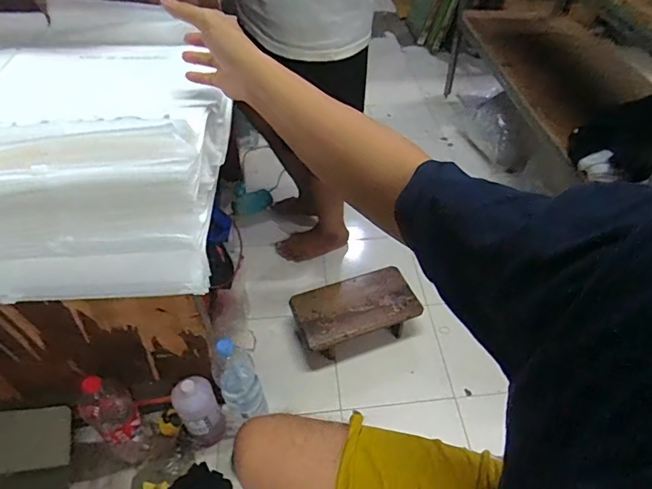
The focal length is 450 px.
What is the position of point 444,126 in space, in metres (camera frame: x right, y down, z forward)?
(0.495, -0.489, 1.848)

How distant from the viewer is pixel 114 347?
2.927 ft

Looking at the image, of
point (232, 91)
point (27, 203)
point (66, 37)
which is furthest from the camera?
point (66, 37)

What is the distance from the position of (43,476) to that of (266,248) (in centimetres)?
79.2

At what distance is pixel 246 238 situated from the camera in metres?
1.515

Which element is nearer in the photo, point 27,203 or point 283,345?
point 27,203

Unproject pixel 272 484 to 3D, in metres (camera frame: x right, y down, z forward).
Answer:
(-0.065, 0.293, 0.546)

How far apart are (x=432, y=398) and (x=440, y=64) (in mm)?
1987

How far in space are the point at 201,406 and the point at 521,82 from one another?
1.299m

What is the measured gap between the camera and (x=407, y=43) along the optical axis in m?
2.532

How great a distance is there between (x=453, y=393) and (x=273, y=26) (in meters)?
0.942

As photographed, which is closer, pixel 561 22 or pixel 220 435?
pixel 220 435

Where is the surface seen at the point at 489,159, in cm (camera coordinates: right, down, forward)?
(65.7, -34.1, 176.9)

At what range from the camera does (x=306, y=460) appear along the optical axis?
53.8 centimetres

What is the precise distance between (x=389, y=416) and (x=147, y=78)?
0.909m

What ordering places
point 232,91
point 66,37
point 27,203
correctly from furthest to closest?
point 66,37 > point 232,91 > point 27,203

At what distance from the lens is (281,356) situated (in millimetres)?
1164

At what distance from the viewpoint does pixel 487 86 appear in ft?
6.812

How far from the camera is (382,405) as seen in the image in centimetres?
112.2

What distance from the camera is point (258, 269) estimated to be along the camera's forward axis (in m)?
1.442

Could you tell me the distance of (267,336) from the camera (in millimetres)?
1192

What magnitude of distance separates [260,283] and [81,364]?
614 mm

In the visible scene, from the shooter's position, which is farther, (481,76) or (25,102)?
(481,76)
